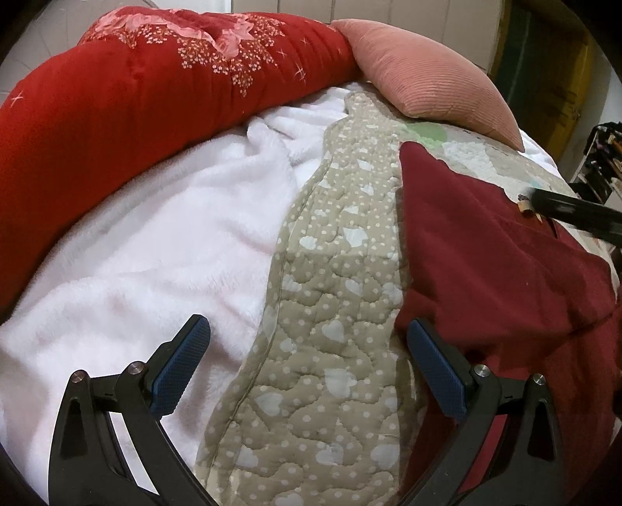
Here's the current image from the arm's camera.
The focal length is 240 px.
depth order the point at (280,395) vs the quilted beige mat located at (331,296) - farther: The quilted beige mat located at (331,296)
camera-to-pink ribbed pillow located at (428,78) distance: 258 millimetres
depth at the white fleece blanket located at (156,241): 154 millimetres
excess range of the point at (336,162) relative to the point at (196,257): 63 millimetres
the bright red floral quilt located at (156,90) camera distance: 131 millimetres
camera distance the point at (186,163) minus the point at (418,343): 107 millimetres
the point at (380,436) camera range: 87 millimetres
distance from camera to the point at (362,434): 87 millimetres
